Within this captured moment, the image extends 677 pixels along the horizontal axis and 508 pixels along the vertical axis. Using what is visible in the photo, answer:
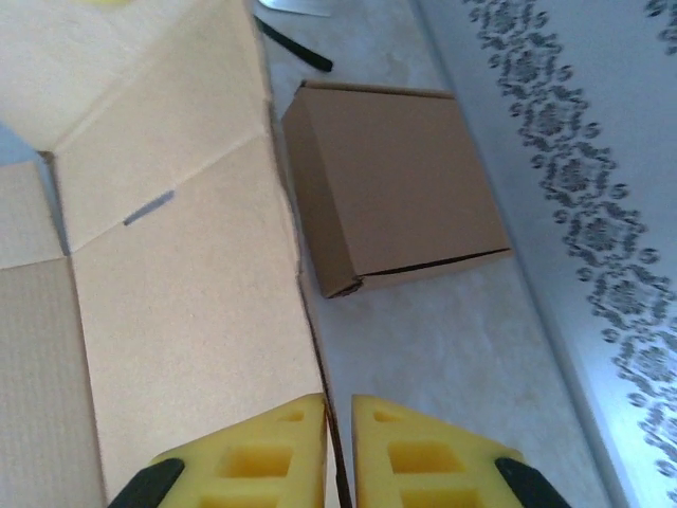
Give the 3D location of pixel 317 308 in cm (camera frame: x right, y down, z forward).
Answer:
(-1.5, 3.6, 30.3)

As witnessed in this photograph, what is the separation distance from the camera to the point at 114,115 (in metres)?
0.186

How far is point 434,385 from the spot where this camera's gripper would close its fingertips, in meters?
0.254

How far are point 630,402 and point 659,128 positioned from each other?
0.238m

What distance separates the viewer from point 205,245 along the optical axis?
15.9 cm

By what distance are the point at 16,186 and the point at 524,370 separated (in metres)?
0.400

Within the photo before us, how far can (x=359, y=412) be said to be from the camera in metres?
0.080

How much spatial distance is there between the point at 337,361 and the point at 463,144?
0.210 meters

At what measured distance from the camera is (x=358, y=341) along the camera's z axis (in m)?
0.310

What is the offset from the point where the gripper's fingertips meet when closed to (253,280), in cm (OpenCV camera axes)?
(-3.1, -2.7, 5.3)

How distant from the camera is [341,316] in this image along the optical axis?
1.016 feet

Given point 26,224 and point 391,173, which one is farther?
point 391,173

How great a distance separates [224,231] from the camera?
154 mm

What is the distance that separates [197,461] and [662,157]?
0.398 metres

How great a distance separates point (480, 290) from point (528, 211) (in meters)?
0.113

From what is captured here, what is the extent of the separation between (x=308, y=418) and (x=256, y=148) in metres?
0.102

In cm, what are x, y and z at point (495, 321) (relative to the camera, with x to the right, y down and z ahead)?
(14.3, 5.7, 37.8)

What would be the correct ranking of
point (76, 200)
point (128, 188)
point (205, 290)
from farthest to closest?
point (76, 200)
point (128, 188)
point (205, 290)

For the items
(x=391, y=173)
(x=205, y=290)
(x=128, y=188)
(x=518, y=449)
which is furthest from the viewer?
(x=518, y=449)

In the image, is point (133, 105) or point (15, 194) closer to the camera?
point (133, 105)

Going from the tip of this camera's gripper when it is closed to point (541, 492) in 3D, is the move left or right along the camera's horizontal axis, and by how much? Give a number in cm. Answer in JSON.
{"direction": "right", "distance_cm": 2.7}

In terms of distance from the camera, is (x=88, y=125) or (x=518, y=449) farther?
(x=518, y=449)

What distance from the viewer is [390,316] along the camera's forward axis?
0.329 meters

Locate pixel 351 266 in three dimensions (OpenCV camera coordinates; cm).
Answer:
(0.8, 0.5, 26.9)

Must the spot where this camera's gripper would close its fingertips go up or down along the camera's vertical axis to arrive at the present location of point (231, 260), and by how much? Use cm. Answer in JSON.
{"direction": "up", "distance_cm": 3.4}

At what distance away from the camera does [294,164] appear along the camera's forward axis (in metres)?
0.317

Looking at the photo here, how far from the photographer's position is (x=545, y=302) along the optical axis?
0.424m
